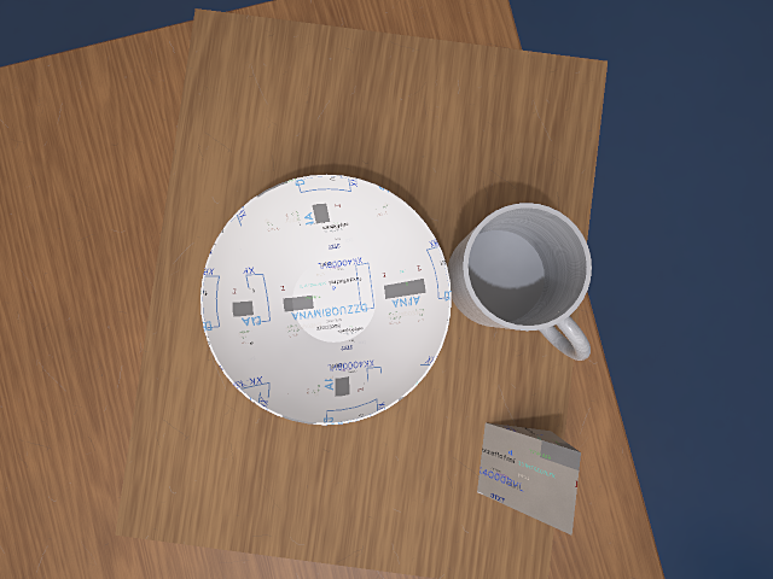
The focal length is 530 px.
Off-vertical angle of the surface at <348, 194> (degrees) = 38°
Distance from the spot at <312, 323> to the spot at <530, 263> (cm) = 17 cm
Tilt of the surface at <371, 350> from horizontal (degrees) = 44°
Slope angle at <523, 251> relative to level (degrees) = 0°
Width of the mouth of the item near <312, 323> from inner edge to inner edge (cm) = 16 cm
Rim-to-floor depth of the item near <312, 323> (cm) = 5 cm
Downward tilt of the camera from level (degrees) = 87°
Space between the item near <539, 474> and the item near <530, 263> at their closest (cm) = 6 cm
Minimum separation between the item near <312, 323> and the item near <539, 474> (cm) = 9 cm
